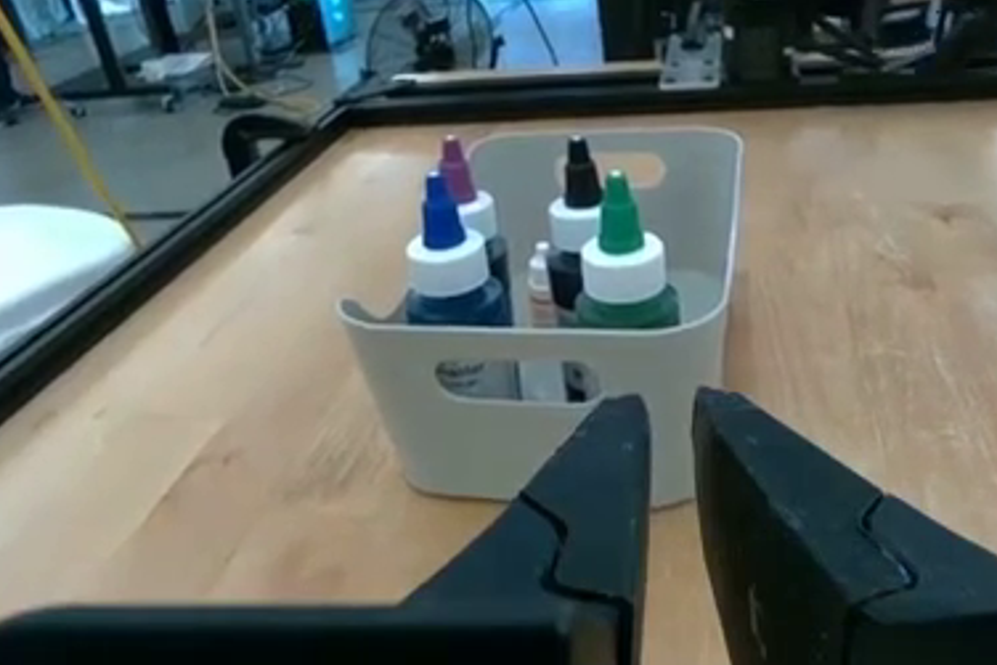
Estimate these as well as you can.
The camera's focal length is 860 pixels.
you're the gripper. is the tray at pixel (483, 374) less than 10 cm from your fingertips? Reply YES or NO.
NO
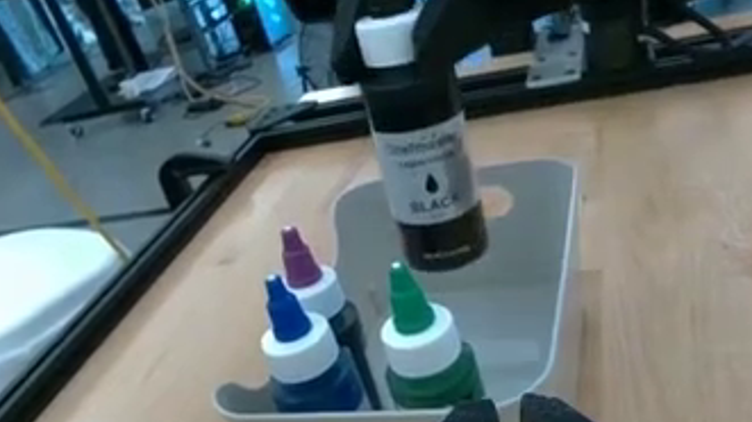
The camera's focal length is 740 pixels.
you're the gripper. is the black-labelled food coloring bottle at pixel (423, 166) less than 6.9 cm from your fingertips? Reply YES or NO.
NO
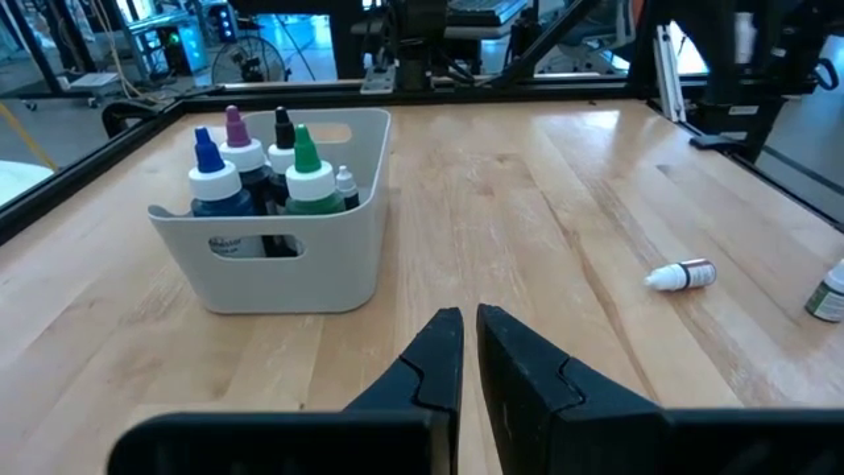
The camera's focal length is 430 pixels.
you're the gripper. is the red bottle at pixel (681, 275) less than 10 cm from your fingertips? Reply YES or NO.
NO
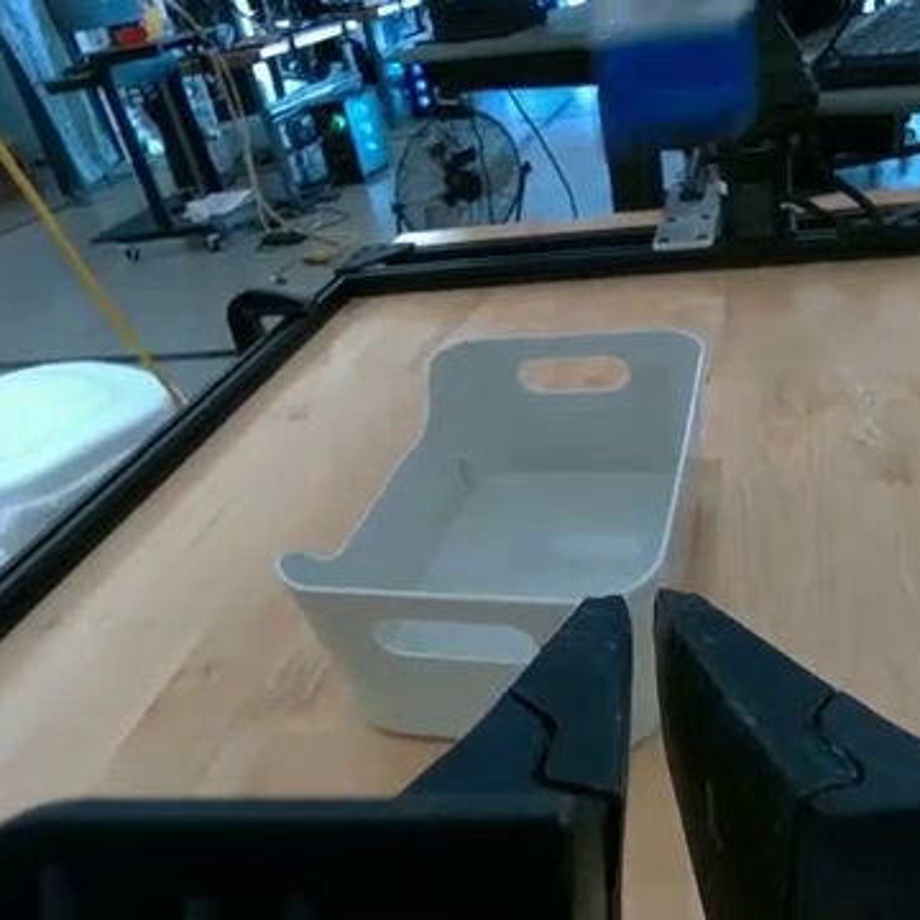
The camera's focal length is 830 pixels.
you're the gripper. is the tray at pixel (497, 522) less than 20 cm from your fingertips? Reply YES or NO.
NO
